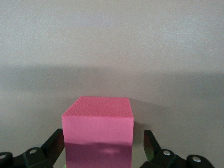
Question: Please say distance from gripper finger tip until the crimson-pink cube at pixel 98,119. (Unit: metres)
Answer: I'd put it at 0.064 metres.

